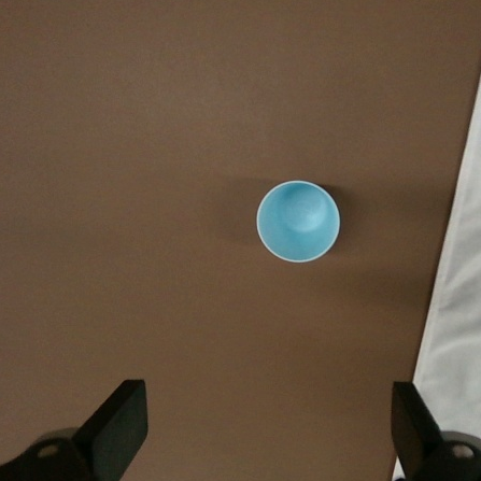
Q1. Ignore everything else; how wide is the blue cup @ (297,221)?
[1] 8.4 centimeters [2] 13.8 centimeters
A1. [1] 8.4 centimeters

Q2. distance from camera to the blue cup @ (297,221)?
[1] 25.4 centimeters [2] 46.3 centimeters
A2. [2] 46.3 centimeters

